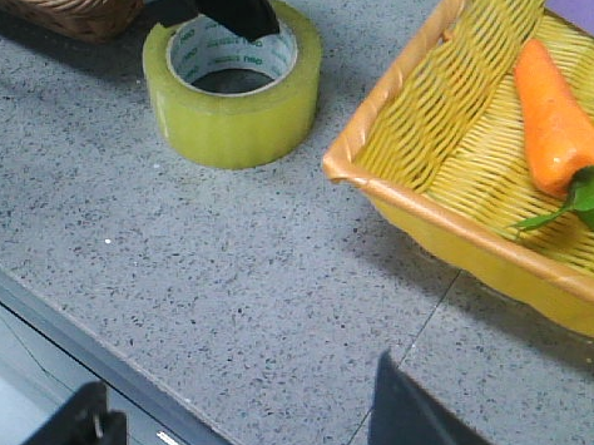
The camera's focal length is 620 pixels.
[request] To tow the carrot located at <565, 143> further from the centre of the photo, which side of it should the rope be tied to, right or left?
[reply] right
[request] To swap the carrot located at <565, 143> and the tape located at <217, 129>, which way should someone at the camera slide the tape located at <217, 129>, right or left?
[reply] right
